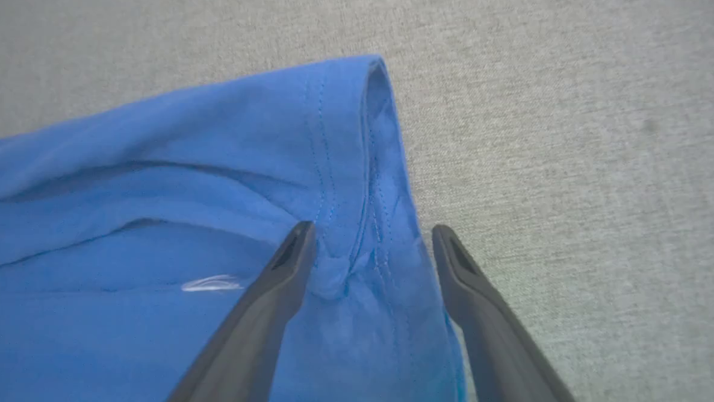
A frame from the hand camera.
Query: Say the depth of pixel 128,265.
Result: 12.7 centimeters
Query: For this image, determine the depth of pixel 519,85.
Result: 11.6 centimeters
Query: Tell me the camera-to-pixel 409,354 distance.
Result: 10.4 centimeters
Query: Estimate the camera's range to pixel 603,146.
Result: 10.5 centimeters
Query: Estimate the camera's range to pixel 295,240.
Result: 9.7 centimeters
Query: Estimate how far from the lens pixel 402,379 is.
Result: 10.3 centimeters
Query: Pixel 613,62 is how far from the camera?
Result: 11.2 centimeters
